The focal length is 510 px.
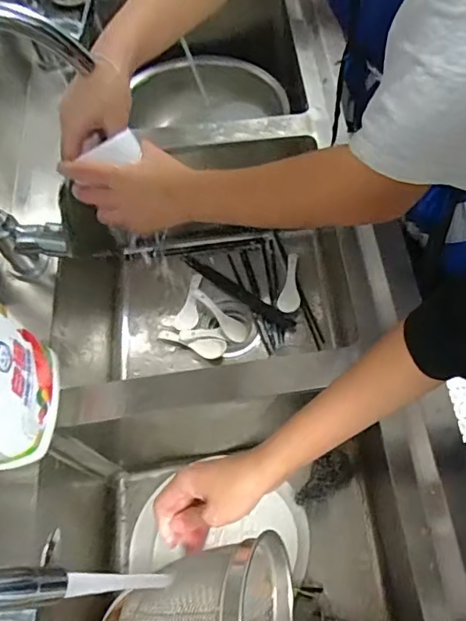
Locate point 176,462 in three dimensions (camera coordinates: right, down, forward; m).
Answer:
(-0.082, 0.247, 0.835)

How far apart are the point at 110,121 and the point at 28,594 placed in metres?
0.454

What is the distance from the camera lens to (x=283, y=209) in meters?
0.498

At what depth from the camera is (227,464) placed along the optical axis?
45.2cm

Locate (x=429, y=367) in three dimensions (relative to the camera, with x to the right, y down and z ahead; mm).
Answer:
(162, 47, 389)

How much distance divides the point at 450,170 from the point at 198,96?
82.5 cm

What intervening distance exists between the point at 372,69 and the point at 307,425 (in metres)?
0.394

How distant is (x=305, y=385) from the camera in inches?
24.74

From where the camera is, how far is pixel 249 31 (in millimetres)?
1144

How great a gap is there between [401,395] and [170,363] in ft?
1.956

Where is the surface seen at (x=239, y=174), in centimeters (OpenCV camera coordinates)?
(1.2, -13.1, 51.5)

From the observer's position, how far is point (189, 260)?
1.051m

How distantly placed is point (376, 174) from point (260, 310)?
21.87 inches

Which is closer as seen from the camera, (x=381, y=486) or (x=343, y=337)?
(x=381, y=486)

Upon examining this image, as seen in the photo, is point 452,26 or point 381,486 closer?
point 452,26

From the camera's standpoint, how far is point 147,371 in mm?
947

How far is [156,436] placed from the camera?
79.0 centimetres

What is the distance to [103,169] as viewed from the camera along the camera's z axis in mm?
582

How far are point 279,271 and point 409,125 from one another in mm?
635

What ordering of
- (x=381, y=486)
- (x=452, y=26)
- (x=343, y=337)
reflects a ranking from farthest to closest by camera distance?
(x=343, y=337), (x=381, y=486), (x=452, y=26)

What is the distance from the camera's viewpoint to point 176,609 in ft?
1.331

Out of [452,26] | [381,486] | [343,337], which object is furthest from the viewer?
[343,337]
